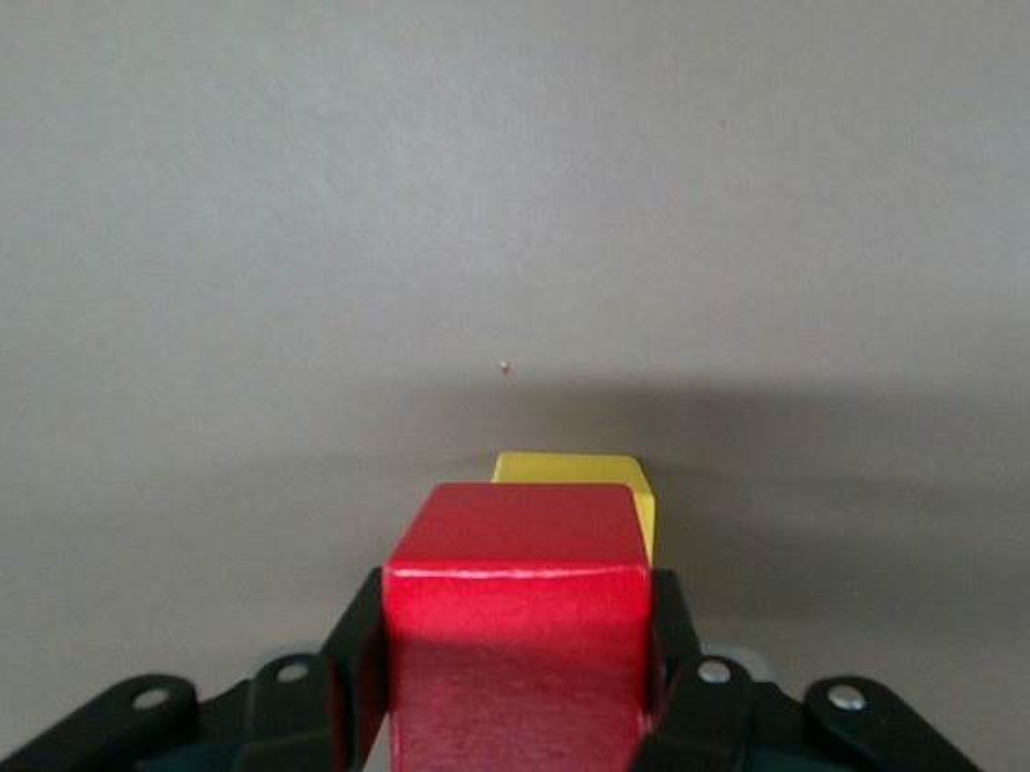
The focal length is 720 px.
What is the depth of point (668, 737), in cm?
9.3
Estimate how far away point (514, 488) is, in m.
0.18
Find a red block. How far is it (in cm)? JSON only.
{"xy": [517, 586], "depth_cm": 13.9}
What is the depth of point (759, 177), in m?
0.25
